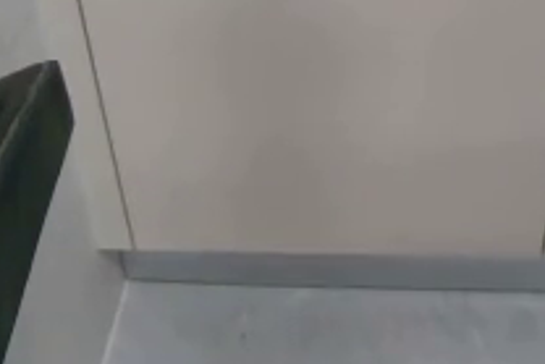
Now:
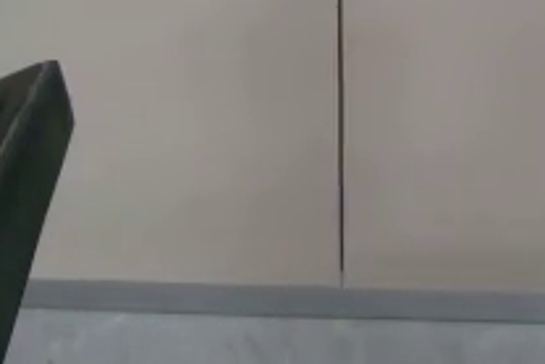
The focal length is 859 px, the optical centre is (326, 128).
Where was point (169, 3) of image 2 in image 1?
out of view
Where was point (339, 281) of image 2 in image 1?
[540, 251]
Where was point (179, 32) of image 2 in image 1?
[436, 6]
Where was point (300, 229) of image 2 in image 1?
[512, 200]
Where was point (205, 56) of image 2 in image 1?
[457, 29]
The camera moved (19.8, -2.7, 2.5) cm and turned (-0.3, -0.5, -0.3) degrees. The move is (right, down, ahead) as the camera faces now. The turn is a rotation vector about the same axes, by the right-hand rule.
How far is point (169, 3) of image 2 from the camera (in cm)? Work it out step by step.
Same point in image 1: out of view, so can't triangulate
Depth by eye ≈ 61.4 cm
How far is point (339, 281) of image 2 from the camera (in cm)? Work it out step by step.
Same point in image 1: (540, 251)
Lens distortion: small
Corrected for the turn = (540, 251) rotated by (0.3, 0.5, 0.3) degrees = (547, 248)
Shift in x = 547 - 339 = 208 px
Pixels from centre = 547 - 326 = 221 px
Depth = (focal length · move right - pixels from centre · move ahead) / shift = (859 · 19.8 - 221 · 2.5) / 208 = (17008.2 - 552.5) / 208 = 16455.7 / 208 = 79.1 cm
